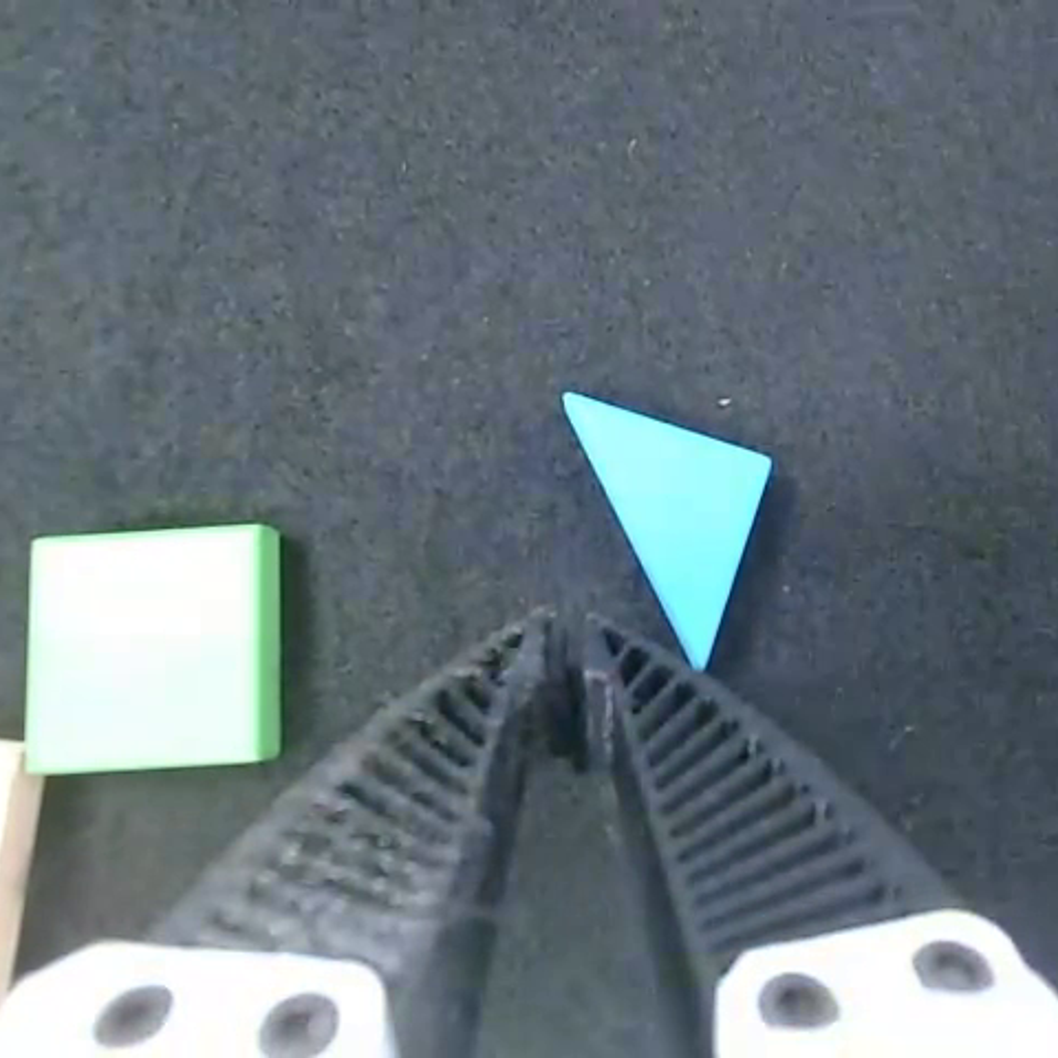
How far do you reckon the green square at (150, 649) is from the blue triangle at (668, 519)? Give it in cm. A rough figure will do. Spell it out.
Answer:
Eight centimetres.
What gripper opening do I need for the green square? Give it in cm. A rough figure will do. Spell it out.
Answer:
Four centimetres.
